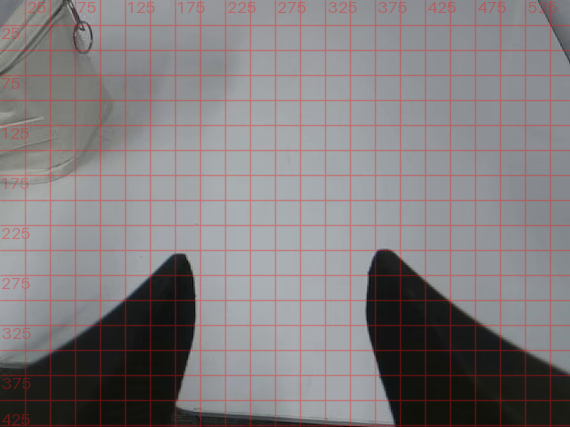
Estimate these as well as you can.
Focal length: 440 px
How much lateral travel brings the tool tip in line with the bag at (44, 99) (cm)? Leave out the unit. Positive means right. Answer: -18.6
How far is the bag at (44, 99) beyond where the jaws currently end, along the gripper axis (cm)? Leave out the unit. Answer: 26.1
